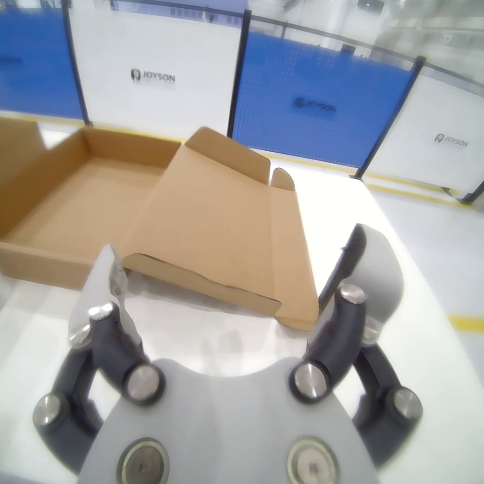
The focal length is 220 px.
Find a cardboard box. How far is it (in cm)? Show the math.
Pixel: (194, 216)
Edge pixels: (3, 184), (304, 237)
Apparent span = sqrt((304 - 3)^2 + (237 - 184)^2) = 306 px
Physical span ≈ 48.5 cm
Depth = focal length * physical span / apparent span = 220 * 48.5 / 306 = 34.9 cm
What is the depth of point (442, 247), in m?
1.899
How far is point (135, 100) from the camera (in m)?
2.062
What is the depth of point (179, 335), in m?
0.257
